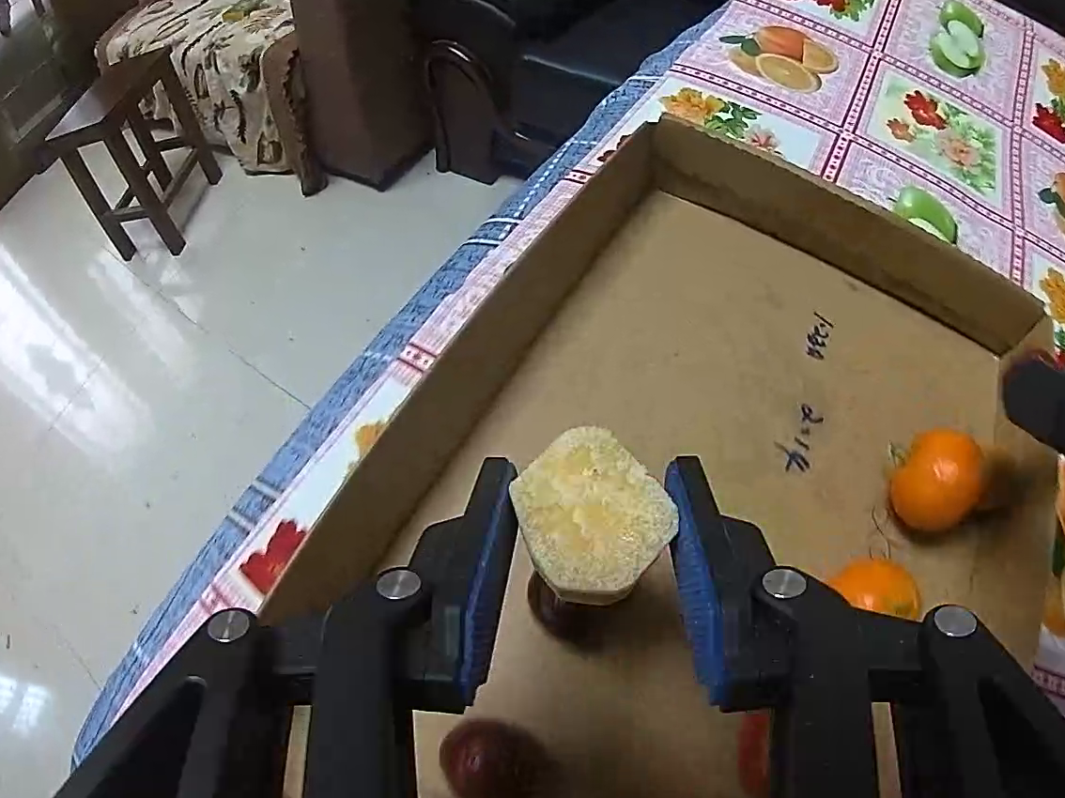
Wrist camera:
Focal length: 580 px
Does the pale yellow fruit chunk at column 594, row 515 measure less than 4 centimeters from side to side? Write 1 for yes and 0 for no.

1

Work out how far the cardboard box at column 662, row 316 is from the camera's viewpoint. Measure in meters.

Depth: 0.23 meters.

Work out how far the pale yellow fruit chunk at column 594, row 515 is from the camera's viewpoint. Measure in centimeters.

Its depth is about 10 centimeters.

